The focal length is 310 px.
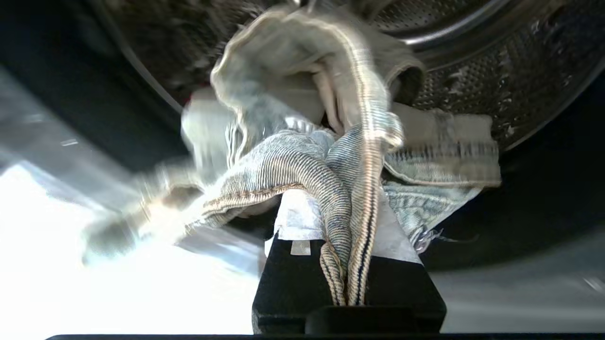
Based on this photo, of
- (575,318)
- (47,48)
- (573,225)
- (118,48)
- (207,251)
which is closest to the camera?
(573,225)

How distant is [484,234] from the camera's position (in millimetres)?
213

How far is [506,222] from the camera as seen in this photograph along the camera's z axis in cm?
20.0

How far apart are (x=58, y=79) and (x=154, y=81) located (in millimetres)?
102

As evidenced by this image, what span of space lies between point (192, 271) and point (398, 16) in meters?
0.572

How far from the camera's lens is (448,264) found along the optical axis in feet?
0.784

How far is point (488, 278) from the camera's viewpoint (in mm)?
222

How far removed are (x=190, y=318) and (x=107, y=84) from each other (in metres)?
0.315

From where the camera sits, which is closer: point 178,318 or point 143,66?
point 143,66

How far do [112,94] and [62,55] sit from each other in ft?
0.177

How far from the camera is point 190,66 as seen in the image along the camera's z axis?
42.9 centimetres

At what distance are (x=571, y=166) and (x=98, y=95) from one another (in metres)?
0.388

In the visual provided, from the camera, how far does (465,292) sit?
0.244m

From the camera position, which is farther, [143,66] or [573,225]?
[143,66]

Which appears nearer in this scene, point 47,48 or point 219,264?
point 47,48

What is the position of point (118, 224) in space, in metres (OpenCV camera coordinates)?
(-0.244, 0.070, 0.397)

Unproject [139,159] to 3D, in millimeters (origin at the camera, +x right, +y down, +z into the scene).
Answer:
(-181, -13, 332)

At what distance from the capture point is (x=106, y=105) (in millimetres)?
312

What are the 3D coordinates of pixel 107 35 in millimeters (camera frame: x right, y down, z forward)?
(-202, -139, 310)

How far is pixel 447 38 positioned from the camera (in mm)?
550

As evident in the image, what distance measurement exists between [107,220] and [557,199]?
0.459 meters

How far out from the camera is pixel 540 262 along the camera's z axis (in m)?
0.187

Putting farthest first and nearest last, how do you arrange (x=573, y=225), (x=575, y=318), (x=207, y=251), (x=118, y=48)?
(x=207, y=251), (x=118, y=48), (x=575, y=318), (x=573, y=225)
